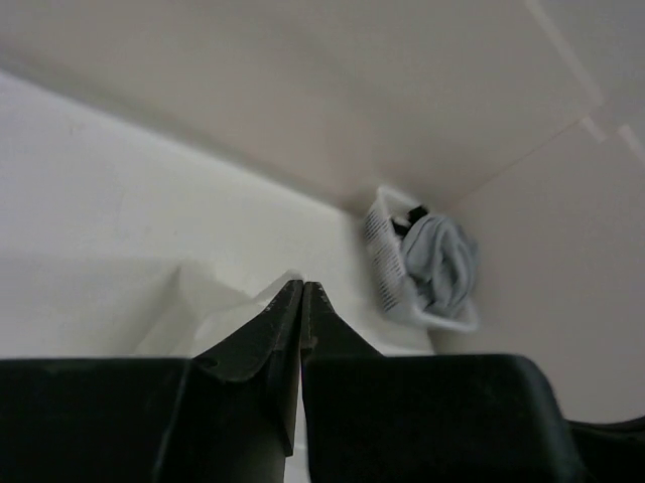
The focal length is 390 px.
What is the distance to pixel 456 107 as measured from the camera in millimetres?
774

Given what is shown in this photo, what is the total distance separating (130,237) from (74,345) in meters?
0.173

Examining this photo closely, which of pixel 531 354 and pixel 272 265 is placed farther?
pixel 531 354

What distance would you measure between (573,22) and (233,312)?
0.743 metres

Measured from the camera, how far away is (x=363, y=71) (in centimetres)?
68.0

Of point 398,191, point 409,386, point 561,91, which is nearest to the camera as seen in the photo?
point 409,386

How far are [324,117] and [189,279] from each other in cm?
39.6

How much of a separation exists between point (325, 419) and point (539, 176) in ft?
3.298

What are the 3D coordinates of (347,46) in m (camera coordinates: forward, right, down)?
(0.637, 0.053, -0.328)

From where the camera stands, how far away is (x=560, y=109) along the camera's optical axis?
81.0 cm

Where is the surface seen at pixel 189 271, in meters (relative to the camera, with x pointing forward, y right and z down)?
(0.603, -0.192, 0.037)

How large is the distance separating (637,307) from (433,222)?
41.4 centimetres

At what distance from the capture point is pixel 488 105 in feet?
2.554

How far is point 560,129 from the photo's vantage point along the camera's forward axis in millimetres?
861

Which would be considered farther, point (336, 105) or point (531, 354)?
point (531, 354)

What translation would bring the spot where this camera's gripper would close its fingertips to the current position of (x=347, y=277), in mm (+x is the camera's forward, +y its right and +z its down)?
(700, 74, 48)

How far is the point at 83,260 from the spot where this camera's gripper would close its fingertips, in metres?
0.465

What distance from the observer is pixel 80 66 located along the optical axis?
0.606 m

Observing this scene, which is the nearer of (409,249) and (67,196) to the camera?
(67,196)

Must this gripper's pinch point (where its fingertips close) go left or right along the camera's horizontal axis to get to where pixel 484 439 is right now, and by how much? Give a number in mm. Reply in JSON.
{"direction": "right", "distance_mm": 18}

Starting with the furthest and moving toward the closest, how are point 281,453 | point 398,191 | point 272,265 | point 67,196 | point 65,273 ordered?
point 398,191 > point 272,265 > point 67,196 > point 65,273 > point 281,453

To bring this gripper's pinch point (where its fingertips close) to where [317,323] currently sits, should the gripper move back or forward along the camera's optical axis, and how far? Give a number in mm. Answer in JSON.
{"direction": "back", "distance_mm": 50}

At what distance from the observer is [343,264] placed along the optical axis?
86.5 centimetres

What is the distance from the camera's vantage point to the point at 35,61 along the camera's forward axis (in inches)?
23.26

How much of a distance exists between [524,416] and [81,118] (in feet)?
2.416

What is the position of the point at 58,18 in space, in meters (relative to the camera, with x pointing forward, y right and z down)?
(0.545, -0.359, -0.321)

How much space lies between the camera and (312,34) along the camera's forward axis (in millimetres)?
612
